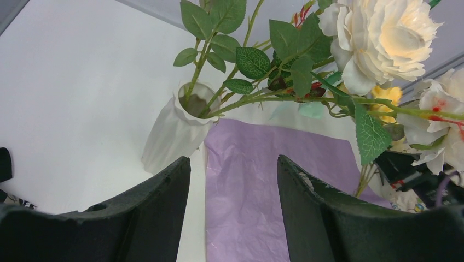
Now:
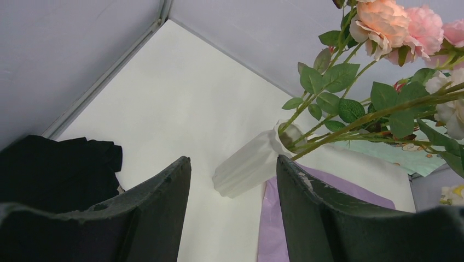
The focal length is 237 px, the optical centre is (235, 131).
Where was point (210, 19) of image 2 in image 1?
out of view
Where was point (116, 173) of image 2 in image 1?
[5, 182]
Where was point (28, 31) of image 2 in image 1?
out of view
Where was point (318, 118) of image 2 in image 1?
[224, 70]
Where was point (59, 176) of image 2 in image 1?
out of view
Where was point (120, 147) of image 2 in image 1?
[3, 149]
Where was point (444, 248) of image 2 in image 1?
on the gripper
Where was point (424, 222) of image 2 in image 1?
on the gripper
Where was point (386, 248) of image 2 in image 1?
on the gripper
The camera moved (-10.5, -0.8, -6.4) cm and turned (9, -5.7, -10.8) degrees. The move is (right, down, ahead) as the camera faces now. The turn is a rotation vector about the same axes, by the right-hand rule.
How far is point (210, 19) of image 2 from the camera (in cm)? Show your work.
Match in image 1: out of view, so can't triangulate
Depth by eye ≈ 73.8 cm
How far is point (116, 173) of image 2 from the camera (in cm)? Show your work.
Match in image 1: (5, 182)
Lens distortion: small
With the camera's turn undone = (5, 182) rotated by (-9, 5.7, 10.8) degrees = (32, 176)
Shift in x = 32 - 116 = -84 px
Pixels from centre = 32 - 235 = -203 px
Depth = (focal length · move right - pixels from centre · move ahead) / shift = (237 · (-10.5) - (-203) · (-6.4)) / (-84) = (-2488.5 - 1299.2) / (-84) = -3787.7 / (-84) = 45.1 cm
